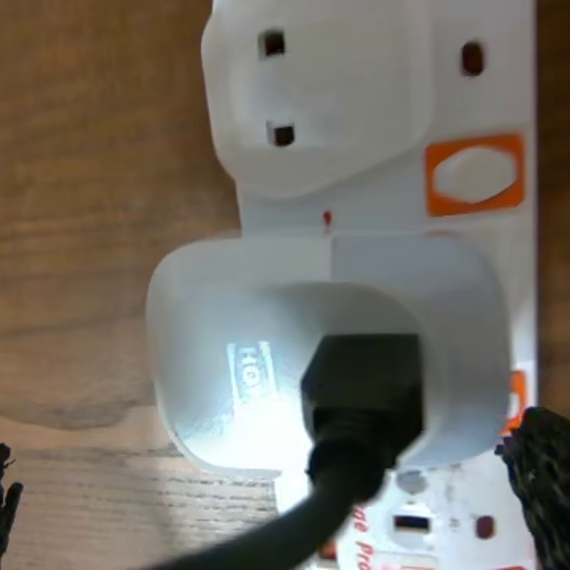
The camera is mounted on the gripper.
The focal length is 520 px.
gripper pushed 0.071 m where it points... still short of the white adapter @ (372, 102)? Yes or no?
no
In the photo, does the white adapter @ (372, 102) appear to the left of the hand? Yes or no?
no
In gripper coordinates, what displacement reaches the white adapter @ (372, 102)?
right by 0.028 m, up by 0.061 m, forward by 0.039 m
